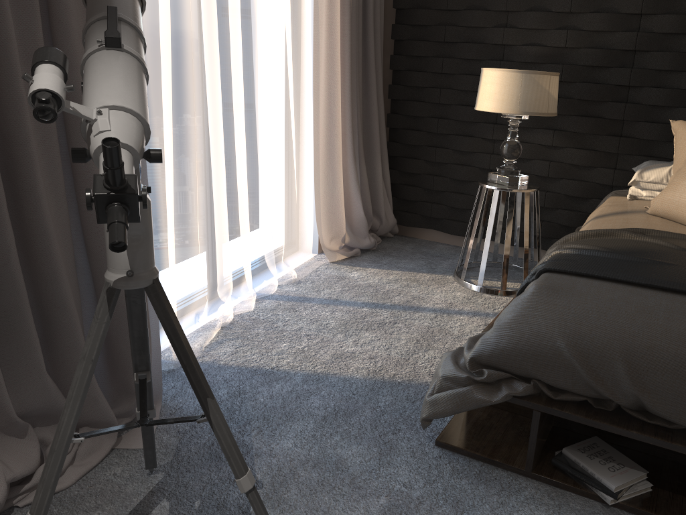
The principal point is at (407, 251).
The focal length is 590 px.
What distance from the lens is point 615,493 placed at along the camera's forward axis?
170 cm

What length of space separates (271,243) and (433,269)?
3.68 ft

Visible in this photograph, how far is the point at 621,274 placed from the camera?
1.91 metres

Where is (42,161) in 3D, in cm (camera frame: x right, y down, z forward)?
(-99, -24, 160)

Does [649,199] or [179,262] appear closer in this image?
[179,262]

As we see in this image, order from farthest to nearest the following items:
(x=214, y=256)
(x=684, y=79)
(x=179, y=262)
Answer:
1. (x=684, y=79)
2. (x=214, y=256)
3. (x=179, y=262)

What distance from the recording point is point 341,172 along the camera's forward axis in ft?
11.9

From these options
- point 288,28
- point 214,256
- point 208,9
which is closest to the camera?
point 208,9

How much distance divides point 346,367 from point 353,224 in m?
1.56

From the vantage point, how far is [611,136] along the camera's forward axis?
360 centimetres

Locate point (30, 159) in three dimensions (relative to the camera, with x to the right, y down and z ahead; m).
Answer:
(-0.97, -0.24, 1.52)

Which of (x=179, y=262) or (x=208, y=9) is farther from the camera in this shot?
(x=179, y=262)

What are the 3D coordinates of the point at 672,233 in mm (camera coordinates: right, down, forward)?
(1045, -73, 2328)

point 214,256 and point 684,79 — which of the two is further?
point 684,79

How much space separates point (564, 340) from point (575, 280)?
10.5 inches

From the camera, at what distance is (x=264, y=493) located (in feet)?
5.57

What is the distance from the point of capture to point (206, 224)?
2570mm

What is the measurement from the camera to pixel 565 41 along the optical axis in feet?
11.7

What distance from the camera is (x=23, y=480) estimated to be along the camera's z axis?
1.67 metres

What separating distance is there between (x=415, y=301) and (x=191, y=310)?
1170 millimetres

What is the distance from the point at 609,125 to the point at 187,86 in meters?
2.47

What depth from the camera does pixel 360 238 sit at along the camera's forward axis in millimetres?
3922

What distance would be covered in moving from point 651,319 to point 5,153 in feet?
5.95
